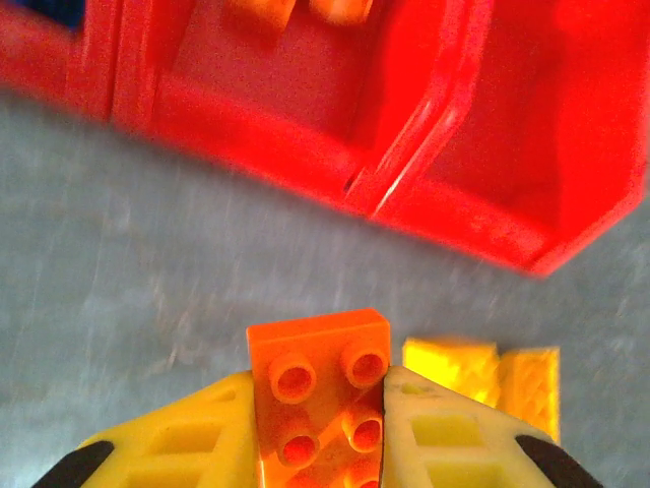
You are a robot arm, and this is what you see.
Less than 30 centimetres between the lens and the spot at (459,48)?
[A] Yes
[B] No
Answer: A
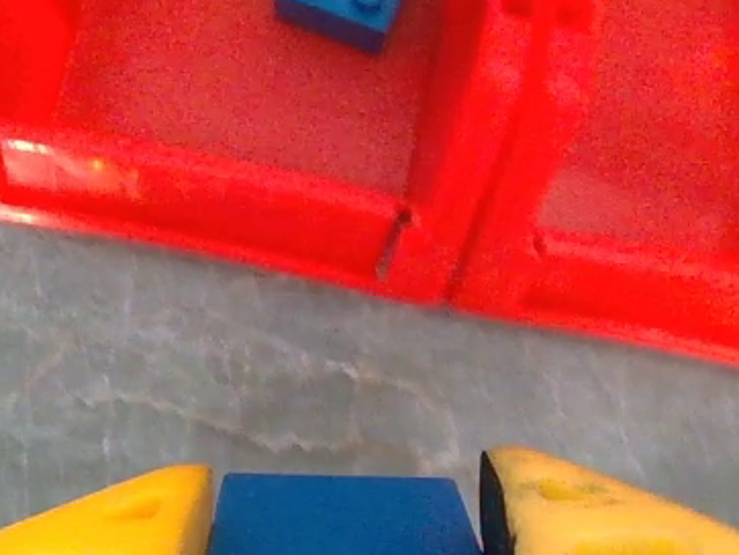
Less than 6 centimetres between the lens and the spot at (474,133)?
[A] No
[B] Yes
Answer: A
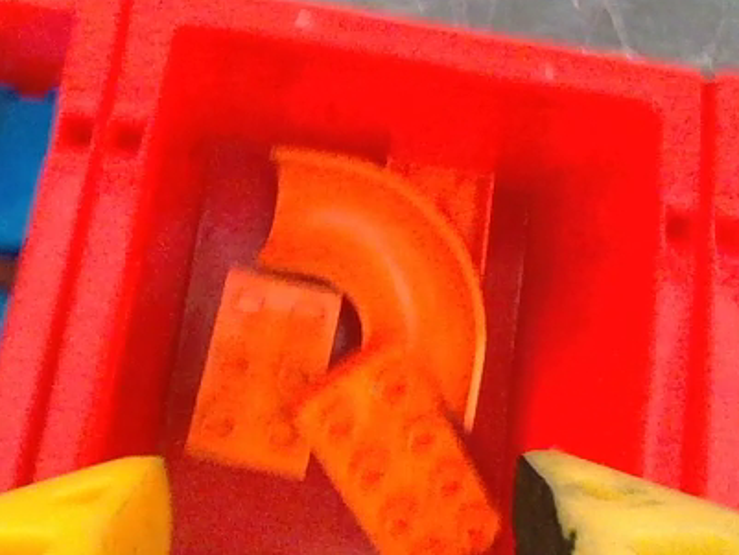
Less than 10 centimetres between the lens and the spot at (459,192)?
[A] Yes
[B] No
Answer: B
